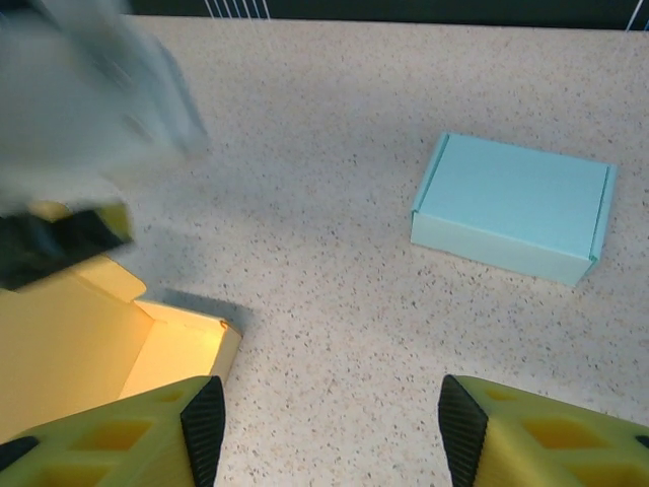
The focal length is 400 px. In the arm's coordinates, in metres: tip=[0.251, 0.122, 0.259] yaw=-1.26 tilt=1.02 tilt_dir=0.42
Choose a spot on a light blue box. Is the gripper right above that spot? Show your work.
Light blue box: at (514, 208)
Where the gripper would land: (390, 459)
Gap right in the image ≈ 0.126 m
Gap up in the image ≈ 0.187 m
Image right, in the arm's axes = (cos(yaw), sin(yaw)) = (cos(-1.26), sin(-1.26)) = (0.306, -0.952)
Image up, in the arm's axes = (-sin(yaw), cos(yaw)) = (0.952, 0.306)
Move = gap right · image right + gap up · image up = 0.126 · (0.306, -0.952) + 0.187 · (0.952, 0.306) = (0.217, -0.063) m
New position = tip + move = (0.251, 0.122) + (0.217, -0.063) = (0.468, 0.059) m
Distance to move = √(0.217² + (-0.063)²) = 0.226 m
Lined up (within 0.02 m)? 0.226 ≥ 0.02, so no
